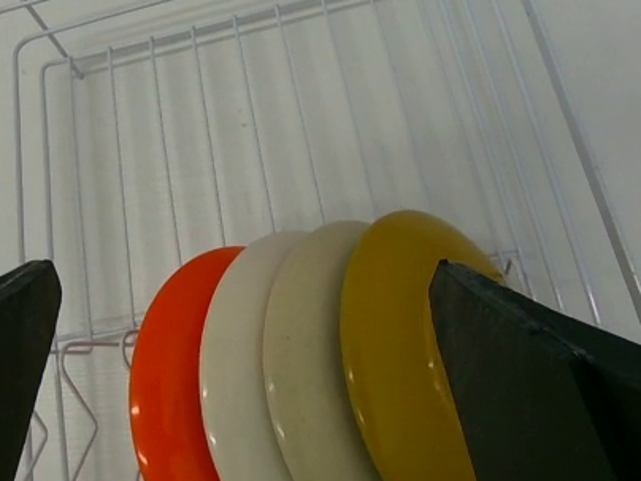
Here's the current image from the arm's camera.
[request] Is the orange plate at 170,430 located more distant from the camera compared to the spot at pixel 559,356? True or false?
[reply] true
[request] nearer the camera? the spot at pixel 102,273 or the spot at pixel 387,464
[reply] the spot at pixel 387,464
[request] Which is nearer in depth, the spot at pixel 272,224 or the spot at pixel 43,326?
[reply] the spot at pixel 43,326
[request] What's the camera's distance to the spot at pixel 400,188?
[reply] 393 mm
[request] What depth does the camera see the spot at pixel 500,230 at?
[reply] 383 mm
